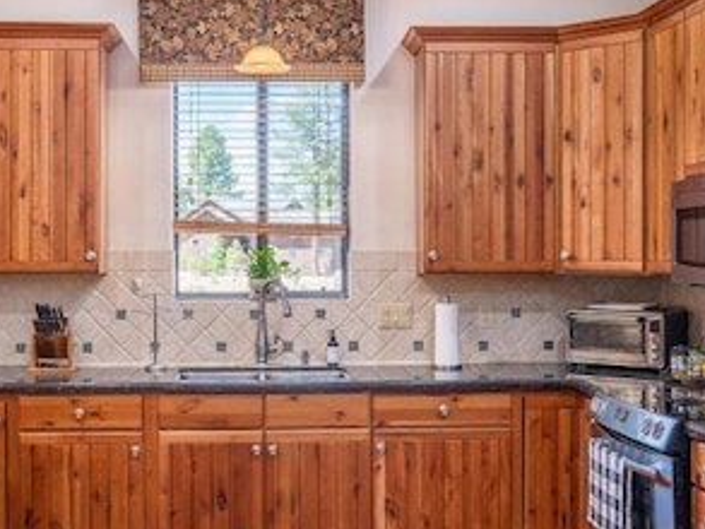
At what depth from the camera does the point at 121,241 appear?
440 cm

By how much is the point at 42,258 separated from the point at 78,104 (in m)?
0.70

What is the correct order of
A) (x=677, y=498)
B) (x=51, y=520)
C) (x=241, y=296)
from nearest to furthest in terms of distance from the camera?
(x=677, y=498)
(x=51, y=520)
(x=241, y=296)

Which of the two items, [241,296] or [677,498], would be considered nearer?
[677,498]

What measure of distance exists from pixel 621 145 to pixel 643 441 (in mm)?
1449

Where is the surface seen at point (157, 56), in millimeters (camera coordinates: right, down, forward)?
(-931, -990, 4368)

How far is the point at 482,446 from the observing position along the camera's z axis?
13.0ft

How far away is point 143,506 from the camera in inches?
150

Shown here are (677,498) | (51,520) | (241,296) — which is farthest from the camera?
(241,296)

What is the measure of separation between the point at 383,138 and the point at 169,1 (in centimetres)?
121

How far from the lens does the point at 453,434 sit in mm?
3935

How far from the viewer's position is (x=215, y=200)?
176 inches

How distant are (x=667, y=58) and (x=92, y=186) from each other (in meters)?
2.49

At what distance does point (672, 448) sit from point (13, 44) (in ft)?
10.2

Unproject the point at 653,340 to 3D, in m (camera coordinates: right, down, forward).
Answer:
(1.28, 0.33, 4.07)

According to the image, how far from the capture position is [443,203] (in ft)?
13.9

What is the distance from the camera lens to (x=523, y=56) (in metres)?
4.26

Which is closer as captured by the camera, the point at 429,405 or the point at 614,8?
the point at 429,405

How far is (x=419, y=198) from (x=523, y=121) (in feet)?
1.89

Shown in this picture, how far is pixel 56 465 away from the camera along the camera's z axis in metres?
3.76

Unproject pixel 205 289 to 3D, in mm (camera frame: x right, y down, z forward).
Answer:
(-718, 123, 4467)

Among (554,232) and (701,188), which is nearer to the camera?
(701,188)

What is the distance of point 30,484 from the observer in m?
3.75
